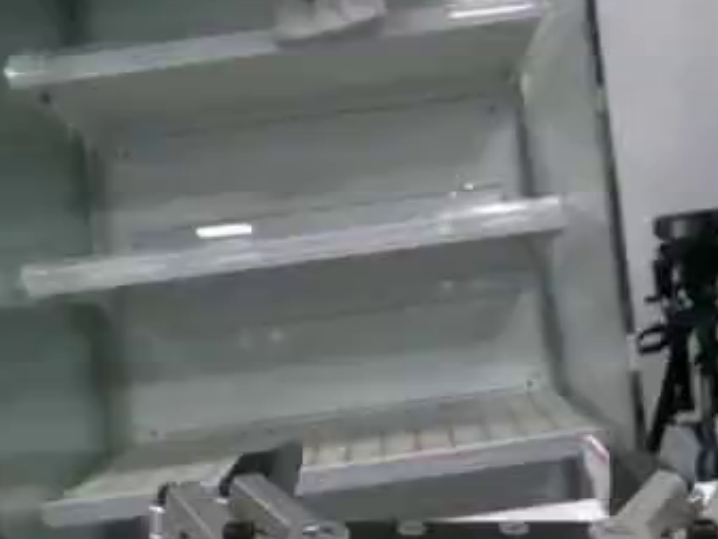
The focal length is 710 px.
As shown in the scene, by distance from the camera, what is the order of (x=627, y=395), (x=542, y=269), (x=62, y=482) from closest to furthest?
(x=627, y=395) < (x=62, y=482) < (x=542, y=269)

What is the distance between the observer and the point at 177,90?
1.30 m

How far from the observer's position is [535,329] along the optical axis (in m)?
1.47

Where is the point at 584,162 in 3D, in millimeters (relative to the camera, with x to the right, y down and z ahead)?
(357, -168, 1090)

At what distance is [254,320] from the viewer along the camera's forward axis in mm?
1492

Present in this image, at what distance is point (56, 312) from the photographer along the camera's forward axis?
1340 mm

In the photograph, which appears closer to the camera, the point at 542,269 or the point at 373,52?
the point at 373,52

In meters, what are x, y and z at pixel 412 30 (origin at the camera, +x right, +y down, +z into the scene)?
(0.089, -0.390, 1.155)

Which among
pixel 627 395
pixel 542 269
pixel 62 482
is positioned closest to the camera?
pixel 627 395

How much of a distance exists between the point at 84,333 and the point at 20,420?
314 millimetres

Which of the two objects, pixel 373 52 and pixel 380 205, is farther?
pixel 380 205

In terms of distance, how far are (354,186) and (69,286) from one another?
2.061 ft

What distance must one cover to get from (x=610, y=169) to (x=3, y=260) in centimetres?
96.1

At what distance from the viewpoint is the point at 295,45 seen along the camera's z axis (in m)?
1.16

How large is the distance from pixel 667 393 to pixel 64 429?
113.9 centimetres

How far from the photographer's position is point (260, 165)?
5.041 feet

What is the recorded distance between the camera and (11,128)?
49.48 inches

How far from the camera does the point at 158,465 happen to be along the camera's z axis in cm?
126.8

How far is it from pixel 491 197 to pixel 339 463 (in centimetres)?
69.6

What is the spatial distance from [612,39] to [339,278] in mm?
890

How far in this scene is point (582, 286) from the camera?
1.17 m

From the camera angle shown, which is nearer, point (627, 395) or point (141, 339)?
point (627, 395)

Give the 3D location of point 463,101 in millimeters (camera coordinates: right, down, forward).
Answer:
(233, -370, 1545)
